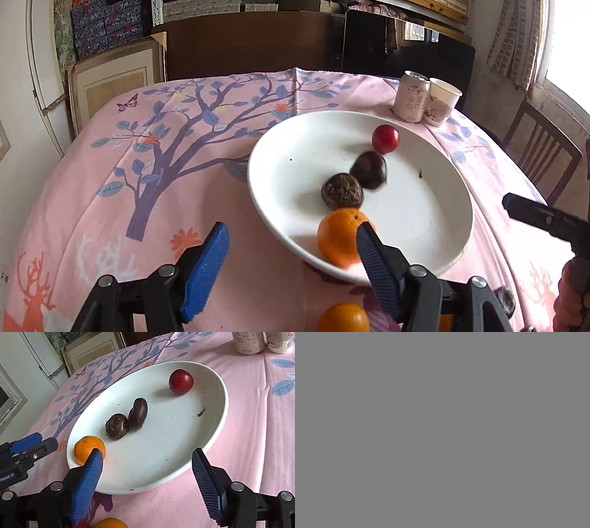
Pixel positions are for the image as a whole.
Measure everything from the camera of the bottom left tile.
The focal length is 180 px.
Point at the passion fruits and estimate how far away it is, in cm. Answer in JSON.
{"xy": [117, 426], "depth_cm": 25.9}
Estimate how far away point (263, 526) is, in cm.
10.3
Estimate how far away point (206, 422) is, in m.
0.22
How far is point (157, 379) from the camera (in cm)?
34.0
